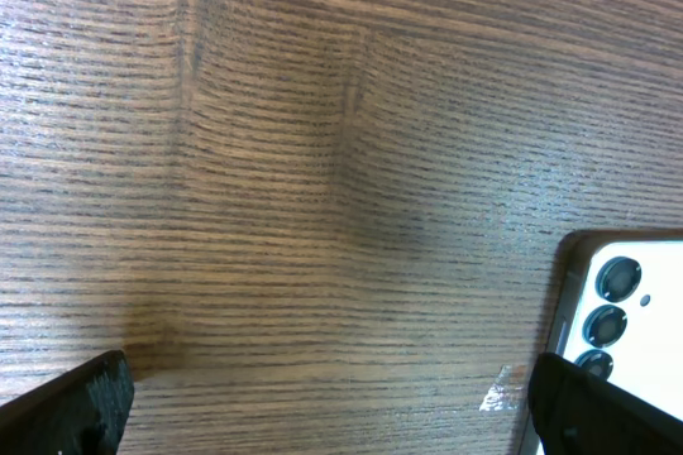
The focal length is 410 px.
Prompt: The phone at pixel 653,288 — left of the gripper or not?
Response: no

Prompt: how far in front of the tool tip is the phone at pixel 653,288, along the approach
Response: 38mm

